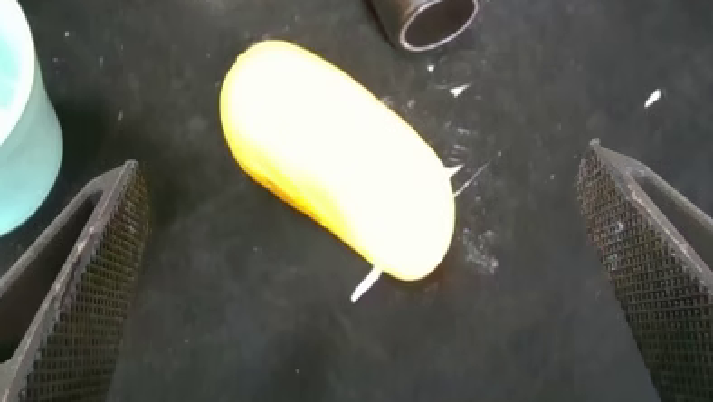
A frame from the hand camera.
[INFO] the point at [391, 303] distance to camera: 27.0 cm.
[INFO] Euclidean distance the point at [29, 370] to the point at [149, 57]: 22.0 cm.
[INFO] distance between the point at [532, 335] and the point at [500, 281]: 3.0 cm.
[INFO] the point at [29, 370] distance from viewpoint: 6.9 cm.
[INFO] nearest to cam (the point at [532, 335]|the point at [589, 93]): The point at [532, 335].
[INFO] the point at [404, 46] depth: 29.5 cm.
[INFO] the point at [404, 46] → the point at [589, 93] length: 11.9 cm.
